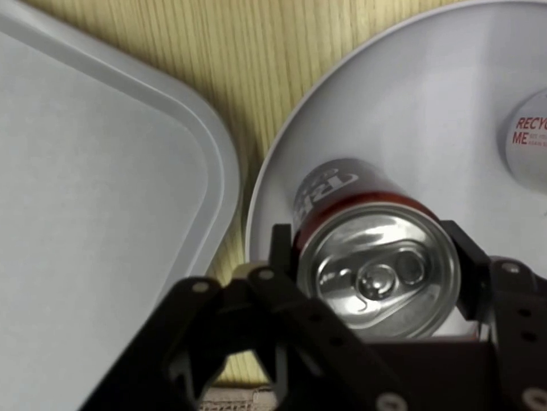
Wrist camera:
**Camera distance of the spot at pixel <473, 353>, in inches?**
3.5

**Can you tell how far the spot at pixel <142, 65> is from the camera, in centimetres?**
21.0

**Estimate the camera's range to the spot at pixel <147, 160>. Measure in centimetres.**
23.6

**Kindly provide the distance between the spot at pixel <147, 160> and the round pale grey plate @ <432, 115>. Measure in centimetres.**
16.0

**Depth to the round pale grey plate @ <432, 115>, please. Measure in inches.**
8.8

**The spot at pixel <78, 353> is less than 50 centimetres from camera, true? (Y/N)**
Y.

